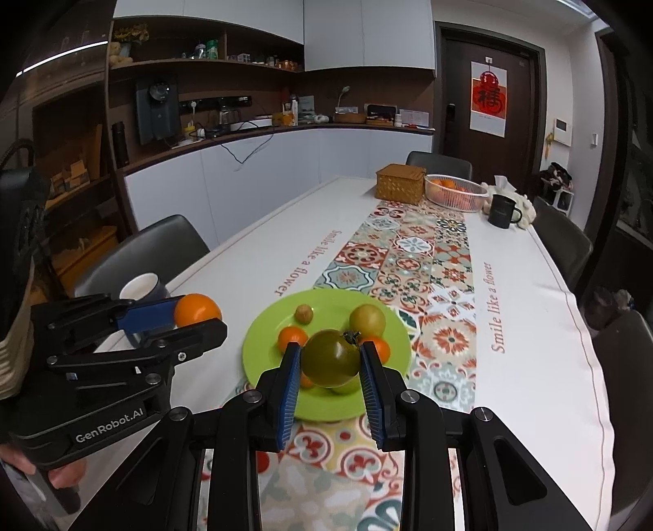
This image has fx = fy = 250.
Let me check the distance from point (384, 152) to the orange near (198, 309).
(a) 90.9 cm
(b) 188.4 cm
(b) 188.4 cm
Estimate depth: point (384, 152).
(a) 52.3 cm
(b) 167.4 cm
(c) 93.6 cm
(b) 167.4 cm
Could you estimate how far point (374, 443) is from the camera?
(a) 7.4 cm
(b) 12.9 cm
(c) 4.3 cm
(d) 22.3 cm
(d) 22.3 cm
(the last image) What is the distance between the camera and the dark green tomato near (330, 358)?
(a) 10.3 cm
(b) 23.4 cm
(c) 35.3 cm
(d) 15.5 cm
(a) 10.3 cm
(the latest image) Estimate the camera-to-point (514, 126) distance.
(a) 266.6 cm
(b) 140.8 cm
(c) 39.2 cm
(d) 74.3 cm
(b) 140.8 cm
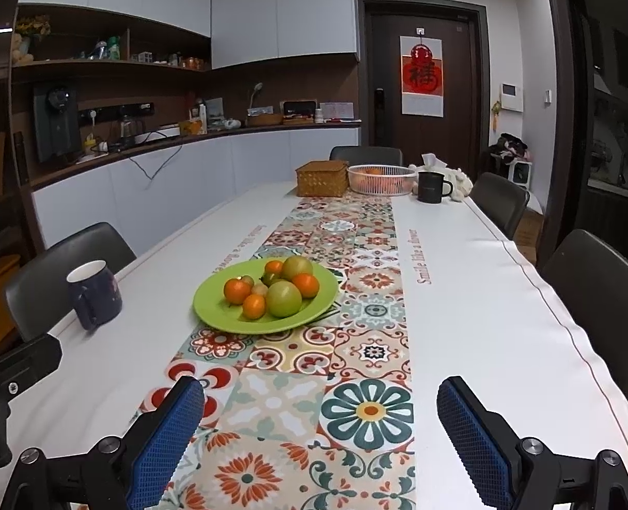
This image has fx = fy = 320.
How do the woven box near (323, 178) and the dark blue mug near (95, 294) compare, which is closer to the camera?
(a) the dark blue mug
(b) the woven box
(a) the dark blue mug
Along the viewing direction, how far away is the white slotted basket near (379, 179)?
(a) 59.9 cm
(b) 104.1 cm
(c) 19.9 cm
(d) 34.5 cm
(b) 104.1 cm
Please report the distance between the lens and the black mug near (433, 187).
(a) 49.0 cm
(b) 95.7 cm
(b) 95.7 cm
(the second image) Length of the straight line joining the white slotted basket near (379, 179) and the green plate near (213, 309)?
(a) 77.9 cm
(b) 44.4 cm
(a) 77.9 cm
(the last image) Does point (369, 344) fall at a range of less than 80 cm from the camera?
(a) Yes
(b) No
(a) Yes
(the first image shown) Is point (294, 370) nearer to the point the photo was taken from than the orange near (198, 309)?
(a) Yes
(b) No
(a) Yes
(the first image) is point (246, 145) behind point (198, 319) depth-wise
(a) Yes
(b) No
(a) Yes
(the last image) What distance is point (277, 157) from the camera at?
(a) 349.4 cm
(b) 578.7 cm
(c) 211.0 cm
(c) 211.0 cm
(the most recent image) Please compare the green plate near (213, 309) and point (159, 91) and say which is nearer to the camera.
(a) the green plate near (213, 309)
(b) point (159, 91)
(a) the green plate near (213, 309)
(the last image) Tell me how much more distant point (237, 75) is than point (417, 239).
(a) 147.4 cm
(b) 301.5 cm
(a) 147.4 cm
